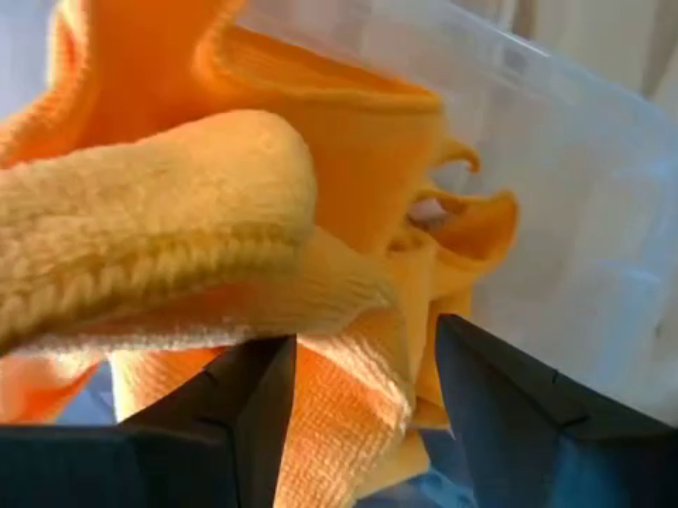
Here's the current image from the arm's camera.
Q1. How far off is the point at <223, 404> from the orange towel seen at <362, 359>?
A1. Estimated: 5.0 cm.

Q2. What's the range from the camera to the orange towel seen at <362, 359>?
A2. 10.8 cm, roughly.

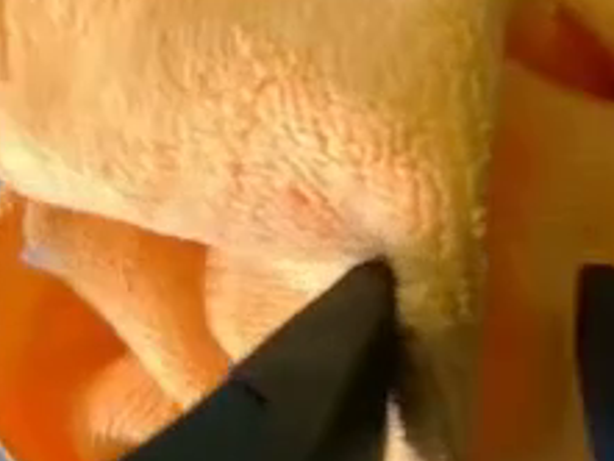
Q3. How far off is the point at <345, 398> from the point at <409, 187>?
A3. Estimated: 3.4 cm.

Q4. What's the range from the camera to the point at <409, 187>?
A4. 10.1 cm, roughly.

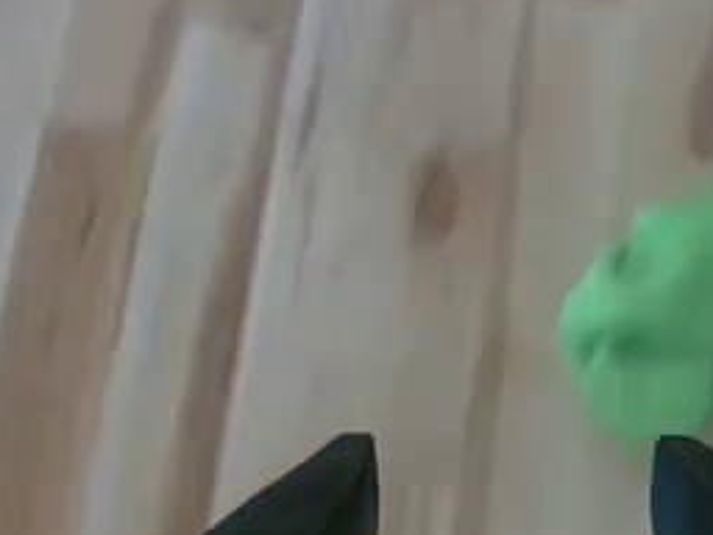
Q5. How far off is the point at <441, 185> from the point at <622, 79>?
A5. Estimated: 8.9 cm.

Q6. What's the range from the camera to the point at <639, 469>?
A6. 33.2 cm, roughly.

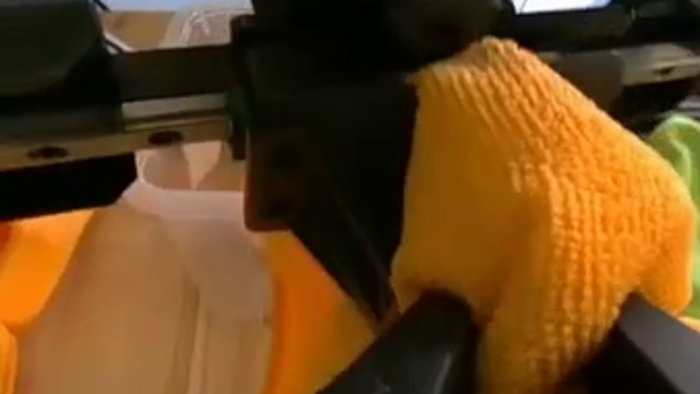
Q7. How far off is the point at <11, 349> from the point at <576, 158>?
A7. Estimated: 44.2 cm.

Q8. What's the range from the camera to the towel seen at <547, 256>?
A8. 8.4 cm, roughly.

